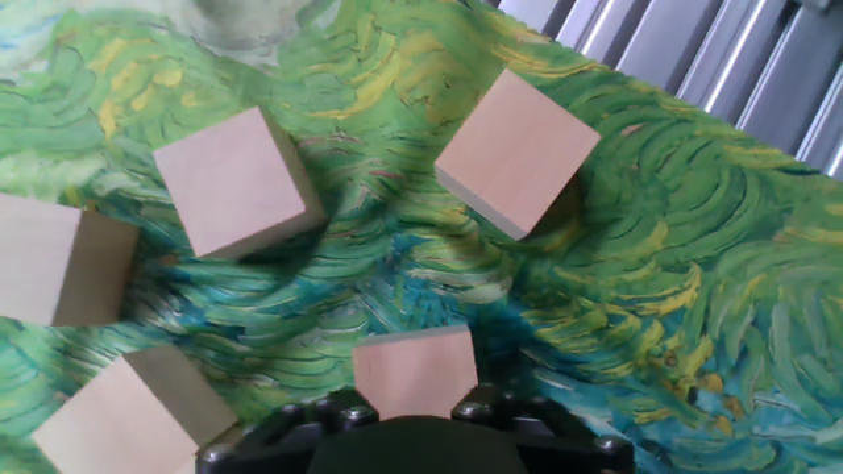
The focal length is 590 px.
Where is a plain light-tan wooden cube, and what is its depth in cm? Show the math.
Location: (516, 152)
Opposite edges: (466, 119), (561, 190)
Span in the image = √((561 − 466)² + (190 − 119)²) = 119 px
Real span ≈ 5.9 cm
Depth = focal length × real span ÷ span in the image = 590 × 5.9 ÷ 119 = 29.3 cm
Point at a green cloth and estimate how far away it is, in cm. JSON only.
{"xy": [653, 314], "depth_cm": 34.1}
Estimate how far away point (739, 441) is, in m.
0.333
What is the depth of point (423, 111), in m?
0.340
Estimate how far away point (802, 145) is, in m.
0.348
